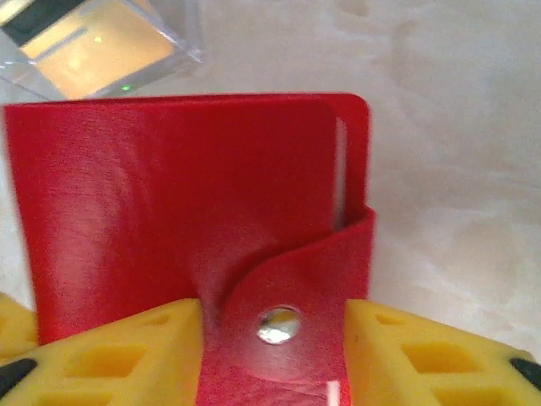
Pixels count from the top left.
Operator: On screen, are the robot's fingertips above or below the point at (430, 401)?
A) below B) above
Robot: B) above
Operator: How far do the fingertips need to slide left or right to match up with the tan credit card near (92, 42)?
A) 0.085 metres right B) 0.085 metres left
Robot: B) 0.085 metres left
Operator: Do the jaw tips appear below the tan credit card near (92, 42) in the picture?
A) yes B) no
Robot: A) yes
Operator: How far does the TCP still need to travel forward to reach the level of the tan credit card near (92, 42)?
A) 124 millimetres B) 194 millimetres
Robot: A) 124 millimetres
